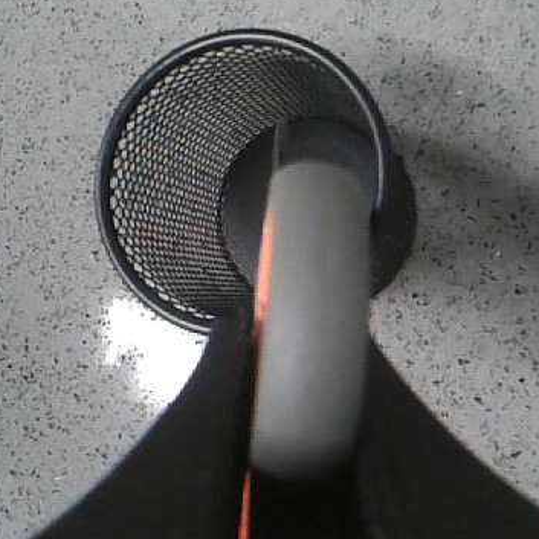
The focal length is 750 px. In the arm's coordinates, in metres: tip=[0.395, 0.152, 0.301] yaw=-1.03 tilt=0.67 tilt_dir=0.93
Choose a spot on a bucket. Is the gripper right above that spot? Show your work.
Bucket: at (170, 188)
Where the gripper would land: (430, 364)
Error right in the picture: about -0.078 m
Error up in the picture: about 0.063 m
Picture right, in the arm's axes = (cos(yaw), sin(yaw)) = (cos(-1.03), sin(-1.03)) = (0.515, -0.857)
Picture up, in the arm's axes = (-sin(yaw), cos(yaw)) = (0.857, 0.515)
Move = error right * picture right + error up * picture up = -0.078 * (0.515, -0.857) + 0.063 * (0.857, 0.515) = (0.014, 0.099) m
Target = tip + move = (0.395, 0.152) + (0.014, 0.099) = (0.409, 0.251) m
Length of the move = sqrt(0.014^2 + 0.099^2) = 0.100 m
Lined up (within 0.02 m)? 0.100 >= 0.02, so no
